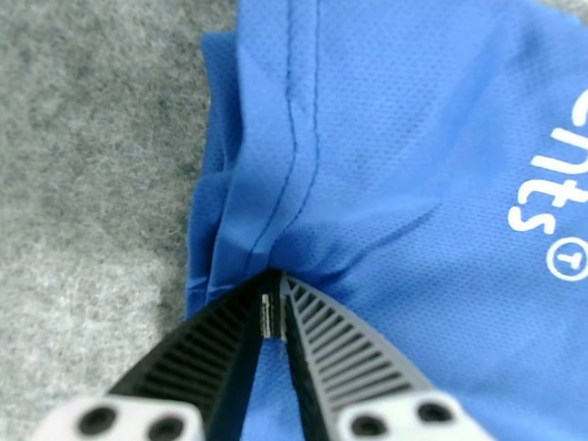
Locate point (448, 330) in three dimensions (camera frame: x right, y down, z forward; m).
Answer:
(0.047, 0.033, 0.130)

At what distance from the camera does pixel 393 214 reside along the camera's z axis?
124 mm

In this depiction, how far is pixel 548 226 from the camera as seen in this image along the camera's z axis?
0.13m

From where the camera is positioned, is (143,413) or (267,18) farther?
(267,18)

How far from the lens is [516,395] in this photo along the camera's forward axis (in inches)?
5.34

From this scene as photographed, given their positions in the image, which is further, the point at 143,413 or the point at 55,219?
the point at 55,219

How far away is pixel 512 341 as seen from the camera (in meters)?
0.13

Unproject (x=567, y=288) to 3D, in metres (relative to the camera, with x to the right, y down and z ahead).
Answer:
(0.084, 0.021, 0.132)

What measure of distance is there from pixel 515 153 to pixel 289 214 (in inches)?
2.70

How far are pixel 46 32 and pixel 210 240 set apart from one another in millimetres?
70

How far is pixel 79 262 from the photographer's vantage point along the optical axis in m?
0.13

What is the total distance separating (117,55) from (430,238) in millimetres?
103

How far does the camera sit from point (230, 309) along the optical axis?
10.6cm

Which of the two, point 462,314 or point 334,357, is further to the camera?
point 462,314

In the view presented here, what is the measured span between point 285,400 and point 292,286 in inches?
1.54

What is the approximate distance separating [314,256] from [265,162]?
32mm

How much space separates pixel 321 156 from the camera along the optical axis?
11.7cm

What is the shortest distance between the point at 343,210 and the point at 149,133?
0.196 ft

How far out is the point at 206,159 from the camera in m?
0.12

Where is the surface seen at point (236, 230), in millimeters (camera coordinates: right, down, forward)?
(-16, 3, 119)

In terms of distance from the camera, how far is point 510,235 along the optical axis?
12.9 centimetres
